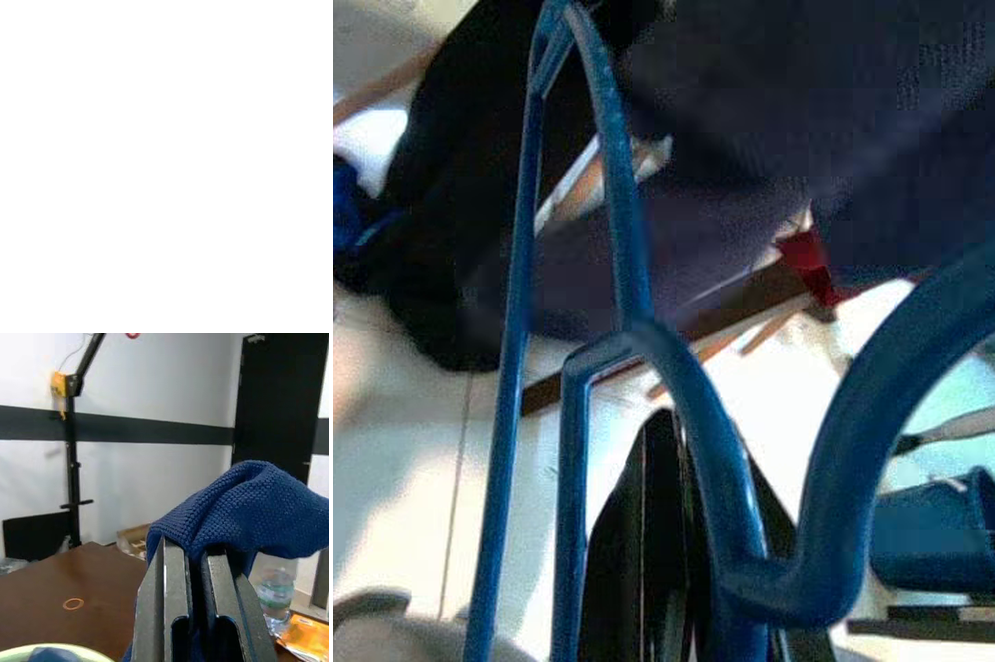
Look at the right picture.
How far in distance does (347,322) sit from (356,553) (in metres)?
0.288

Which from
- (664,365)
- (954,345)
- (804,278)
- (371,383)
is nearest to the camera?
(954,345)

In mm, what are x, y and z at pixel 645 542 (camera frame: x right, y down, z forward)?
(-2, 27, 71)

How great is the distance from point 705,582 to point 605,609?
1.3cm

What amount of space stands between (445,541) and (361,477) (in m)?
0.126

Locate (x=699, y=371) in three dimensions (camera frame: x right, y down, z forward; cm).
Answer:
(0.5, 0.5, 7.4)

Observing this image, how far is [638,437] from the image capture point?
0.085m

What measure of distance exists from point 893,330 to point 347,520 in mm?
709

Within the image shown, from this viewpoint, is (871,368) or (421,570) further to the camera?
(421,570)

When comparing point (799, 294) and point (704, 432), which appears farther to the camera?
point (799, 294)

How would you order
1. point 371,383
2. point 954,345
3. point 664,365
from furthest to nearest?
point 371,383
point 664,365
point 954,345

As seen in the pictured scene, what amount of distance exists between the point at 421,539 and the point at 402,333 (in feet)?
0.915

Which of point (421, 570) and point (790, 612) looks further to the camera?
point (421, 570)

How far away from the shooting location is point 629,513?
0.075m

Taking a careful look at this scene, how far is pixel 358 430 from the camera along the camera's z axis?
663mm

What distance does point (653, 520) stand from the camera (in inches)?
2.86

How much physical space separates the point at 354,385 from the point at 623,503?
0.716 metres

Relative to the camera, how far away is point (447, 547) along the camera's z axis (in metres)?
0.668

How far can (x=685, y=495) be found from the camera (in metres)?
0.076

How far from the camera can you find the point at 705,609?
0.218 feet

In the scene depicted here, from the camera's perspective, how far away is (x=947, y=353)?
53 millimetres

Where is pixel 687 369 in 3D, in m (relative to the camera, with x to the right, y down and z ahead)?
(0.003, 0.005, 0.074)

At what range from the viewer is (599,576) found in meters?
0.073
